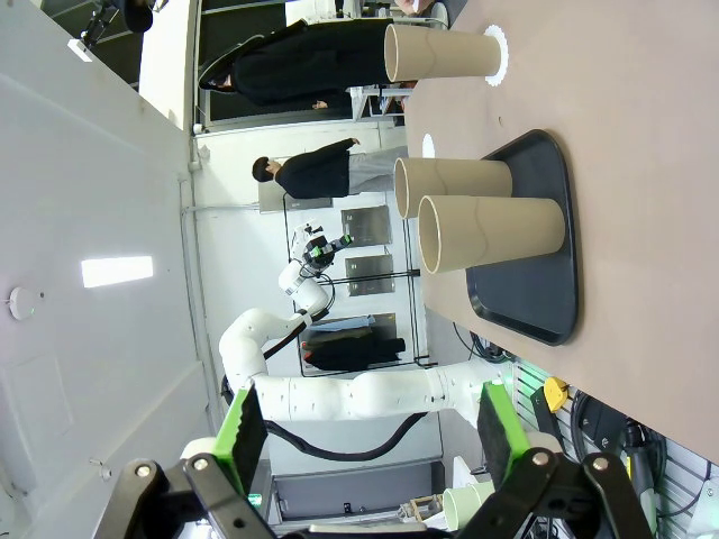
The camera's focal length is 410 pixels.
### Which sits closer to the camera, the point at (139,435) or the point at (234,119), in this frame?
The point at (139,435)

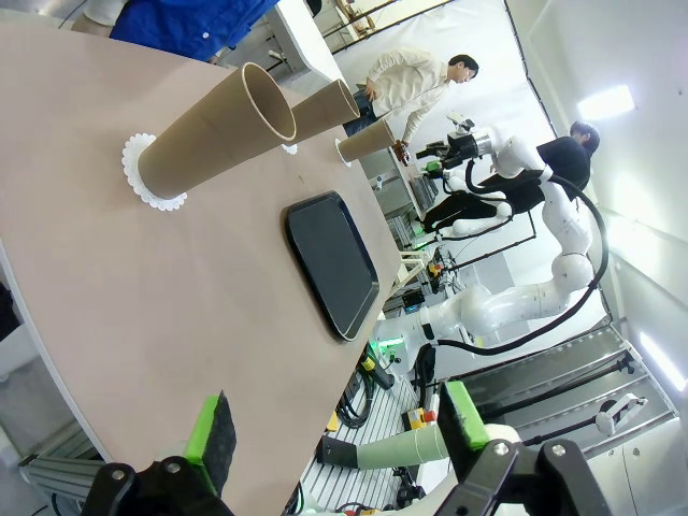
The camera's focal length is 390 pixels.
### Which sits closer to the camera, the point at (504,319) or the point at (411,253), in this frame?
The point at (504,319)

